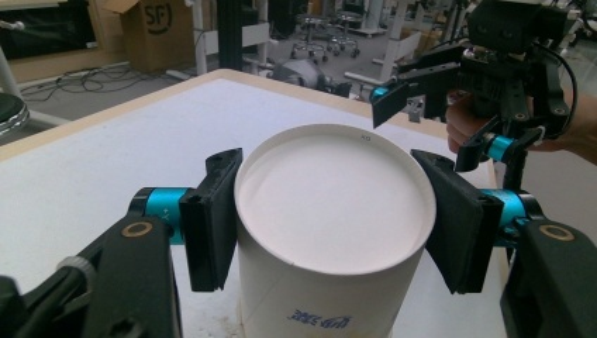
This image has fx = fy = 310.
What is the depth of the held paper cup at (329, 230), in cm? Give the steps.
True size ≈ 5.1 cm
Opposite edges: (238, 230), (430, 230)
Size in pixels = 430 − 238 = 192 px
Distance = focal length × true size ÷ size in pixels = 310 × 5.1 ÷ 192 = 8.2 cm
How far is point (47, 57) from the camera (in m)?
2.151
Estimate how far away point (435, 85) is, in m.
0.251
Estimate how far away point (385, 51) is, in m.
3.873
